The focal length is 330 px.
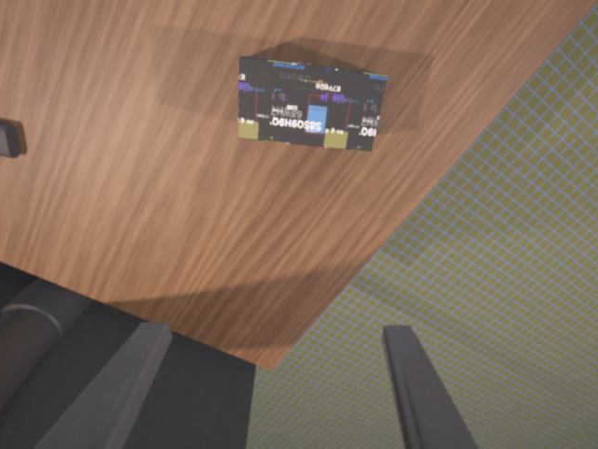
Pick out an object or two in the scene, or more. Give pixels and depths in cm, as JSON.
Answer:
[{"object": "box", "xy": [308, 104], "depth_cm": 31.6}]

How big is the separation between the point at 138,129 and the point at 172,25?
120 mm

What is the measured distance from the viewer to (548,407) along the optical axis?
1653 millimetres

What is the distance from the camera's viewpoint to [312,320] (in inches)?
20.98

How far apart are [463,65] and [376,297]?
1.063 metres

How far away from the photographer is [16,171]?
16.33 inches

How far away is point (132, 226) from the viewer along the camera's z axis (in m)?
0.451

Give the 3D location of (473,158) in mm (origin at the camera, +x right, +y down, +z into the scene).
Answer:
(568, -213, 1037)

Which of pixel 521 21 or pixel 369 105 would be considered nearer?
pixel 369 105

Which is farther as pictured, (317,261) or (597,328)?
(597,328)

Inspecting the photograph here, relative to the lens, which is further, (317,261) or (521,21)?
(317,261)

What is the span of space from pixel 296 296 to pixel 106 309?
1.195 ft

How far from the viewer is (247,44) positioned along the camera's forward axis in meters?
0.350

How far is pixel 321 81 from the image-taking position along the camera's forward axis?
307 millimetres

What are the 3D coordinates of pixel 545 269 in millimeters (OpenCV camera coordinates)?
(972, 179, 1245)

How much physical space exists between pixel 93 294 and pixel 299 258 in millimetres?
314

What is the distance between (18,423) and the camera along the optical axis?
1.396ft

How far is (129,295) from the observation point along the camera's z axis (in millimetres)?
505
